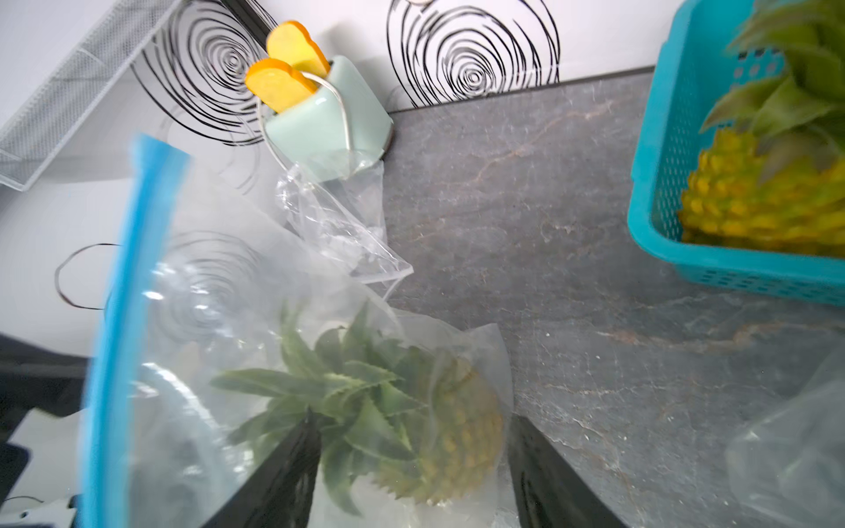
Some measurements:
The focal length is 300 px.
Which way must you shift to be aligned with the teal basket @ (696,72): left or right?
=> Right.
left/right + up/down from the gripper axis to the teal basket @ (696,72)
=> Right: 10.4 in / up: 4.5 in.
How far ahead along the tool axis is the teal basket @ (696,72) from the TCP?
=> 10.4 in.
